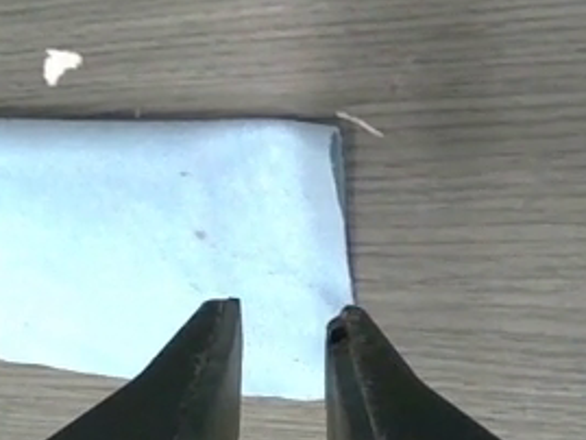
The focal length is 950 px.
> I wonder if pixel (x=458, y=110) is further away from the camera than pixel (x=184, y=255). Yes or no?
No.
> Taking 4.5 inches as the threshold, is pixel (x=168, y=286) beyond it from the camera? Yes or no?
Yes.
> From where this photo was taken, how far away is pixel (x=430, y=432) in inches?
The estimated depth of pixel (x=430, y=432) from the camera is 3.6 inches.
